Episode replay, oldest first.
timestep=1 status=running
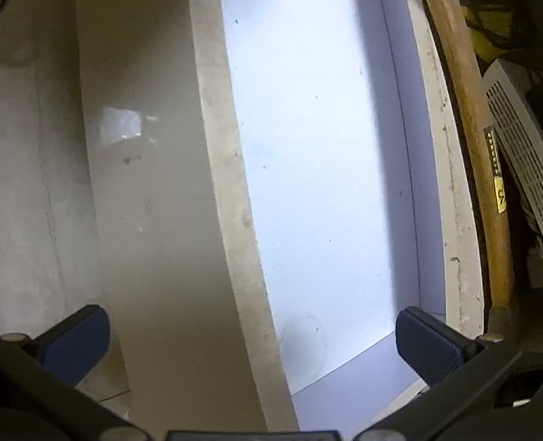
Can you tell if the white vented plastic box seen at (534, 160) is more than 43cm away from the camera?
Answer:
no
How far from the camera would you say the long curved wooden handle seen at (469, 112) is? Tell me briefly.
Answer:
Approximately 27.1cm.
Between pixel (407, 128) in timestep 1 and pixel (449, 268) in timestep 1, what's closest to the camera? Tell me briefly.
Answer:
The nearer one is pixel (449, 268) in timestep 1.
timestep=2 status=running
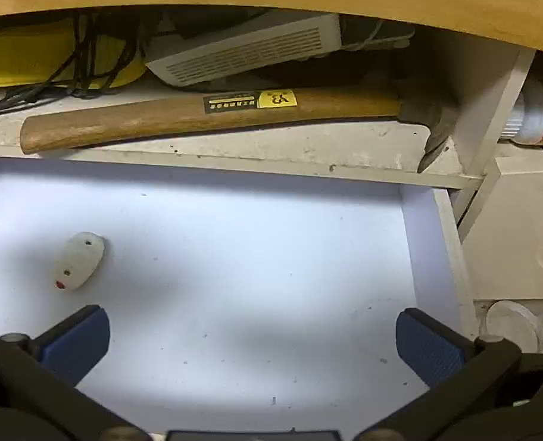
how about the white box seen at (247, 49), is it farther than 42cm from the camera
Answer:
no
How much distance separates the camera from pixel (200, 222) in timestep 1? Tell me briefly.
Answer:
About 14.8cm from the camera.
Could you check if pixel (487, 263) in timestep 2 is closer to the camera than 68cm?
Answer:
yes
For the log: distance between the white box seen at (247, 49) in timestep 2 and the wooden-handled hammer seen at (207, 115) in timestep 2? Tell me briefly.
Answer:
About 5.8cm apart.
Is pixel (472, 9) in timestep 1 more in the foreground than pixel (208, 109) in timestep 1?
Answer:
no
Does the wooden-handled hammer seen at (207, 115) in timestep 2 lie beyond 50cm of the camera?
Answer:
no
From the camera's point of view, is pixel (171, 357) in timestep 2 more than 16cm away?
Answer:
yes
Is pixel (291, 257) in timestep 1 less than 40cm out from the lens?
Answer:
yes
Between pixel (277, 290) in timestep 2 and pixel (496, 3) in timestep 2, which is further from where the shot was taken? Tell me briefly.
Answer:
Pixel (277, 290) in timestep 2 is the more distant one.
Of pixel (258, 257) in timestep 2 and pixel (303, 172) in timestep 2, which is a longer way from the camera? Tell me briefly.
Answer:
Looks like pixel (258, 257) in timestep 2.
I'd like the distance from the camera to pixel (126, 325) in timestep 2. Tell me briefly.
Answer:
I'd say 30.0cm.
